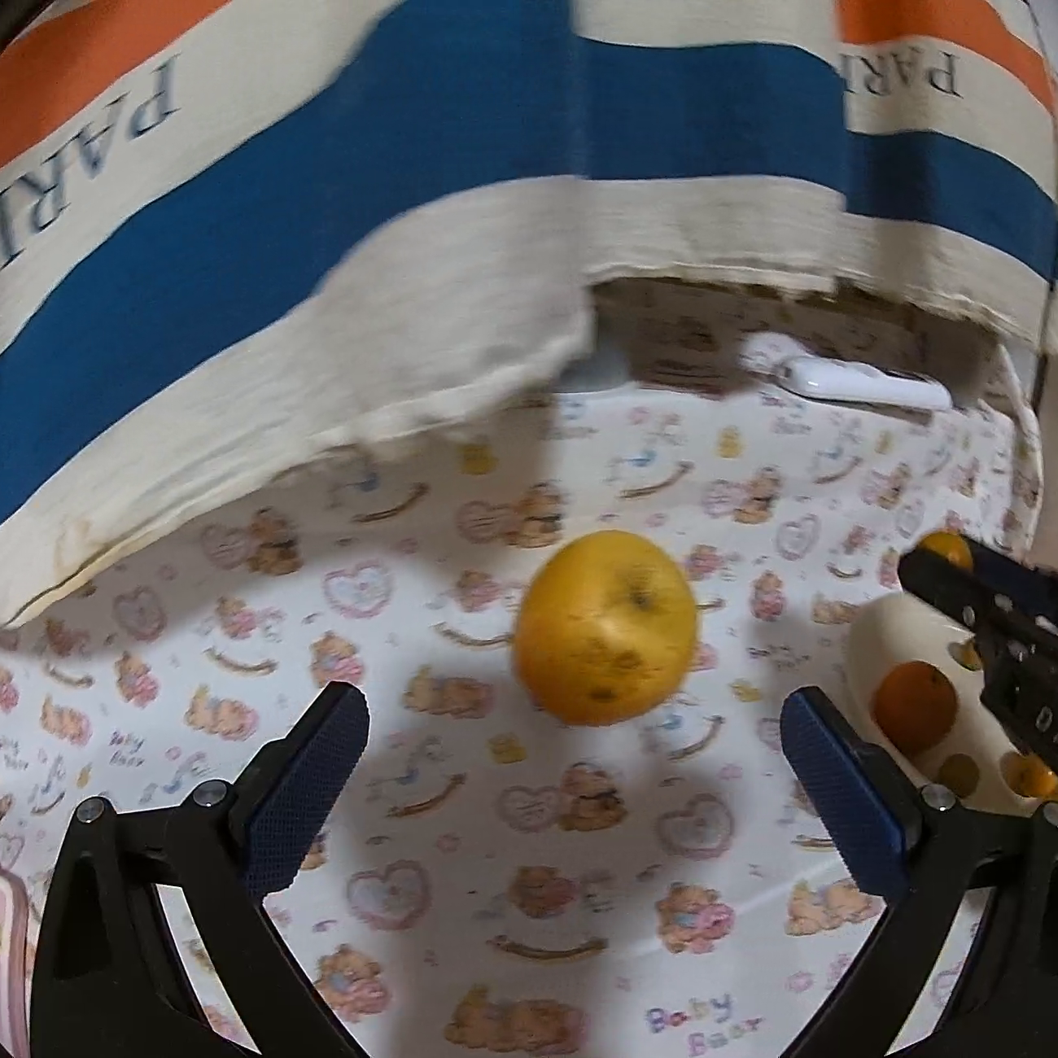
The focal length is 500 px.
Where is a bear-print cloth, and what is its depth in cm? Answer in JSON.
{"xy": [512, 883], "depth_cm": 16.3}
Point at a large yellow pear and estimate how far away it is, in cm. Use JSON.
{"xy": [606, 630], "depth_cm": 19.7}
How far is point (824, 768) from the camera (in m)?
0.08
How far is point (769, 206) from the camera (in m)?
0.15
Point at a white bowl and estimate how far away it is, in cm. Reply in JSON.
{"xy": [896, 630], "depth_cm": 27.6}
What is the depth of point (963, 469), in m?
0.34
